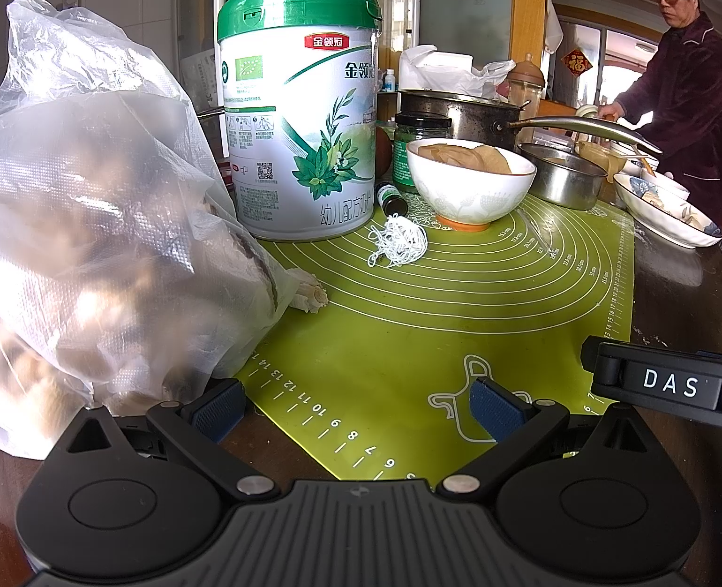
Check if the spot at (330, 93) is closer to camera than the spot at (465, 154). yes
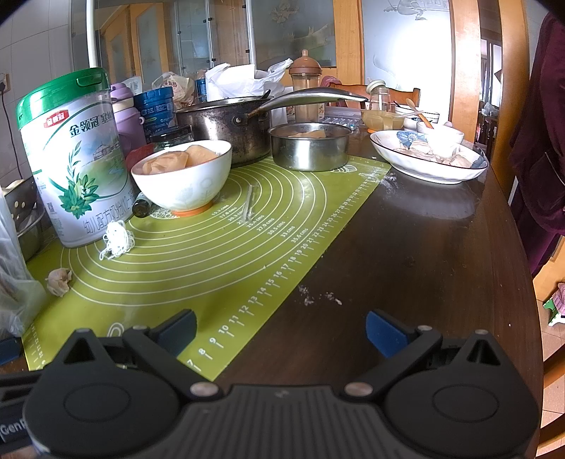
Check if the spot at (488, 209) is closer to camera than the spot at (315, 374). no
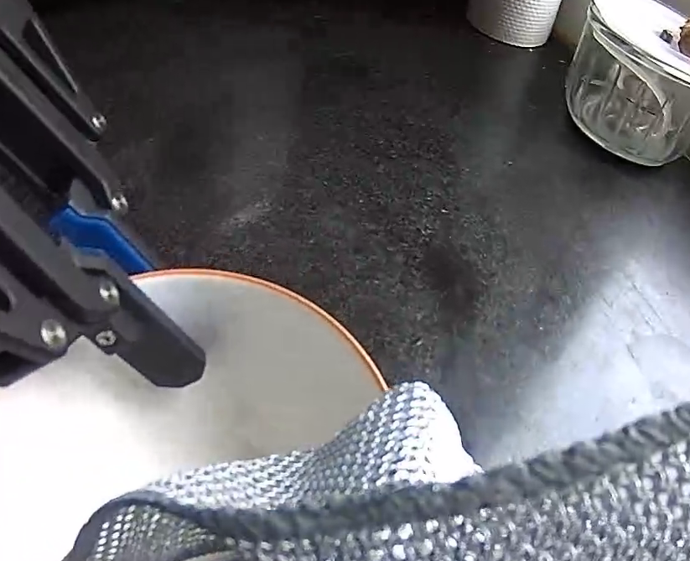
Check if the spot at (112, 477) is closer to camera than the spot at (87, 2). yes
